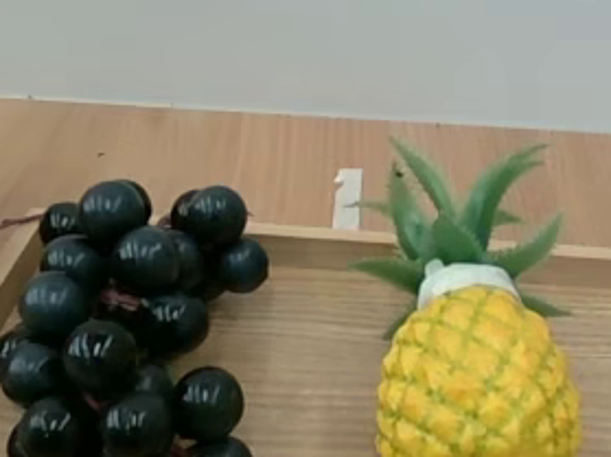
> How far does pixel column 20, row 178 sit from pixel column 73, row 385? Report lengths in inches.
8.2 in.
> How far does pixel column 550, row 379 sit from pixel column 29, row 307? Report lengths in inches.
6.0 in.
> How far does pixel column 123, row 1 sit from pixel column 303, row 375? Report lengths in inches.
10.2 in.
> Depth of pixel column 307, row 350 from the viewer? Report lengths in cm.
31.2 cm.
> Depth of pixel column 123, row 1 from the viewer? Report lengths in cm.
46.8 cm.
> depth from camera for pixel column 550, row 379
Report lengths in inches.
8.8 in.
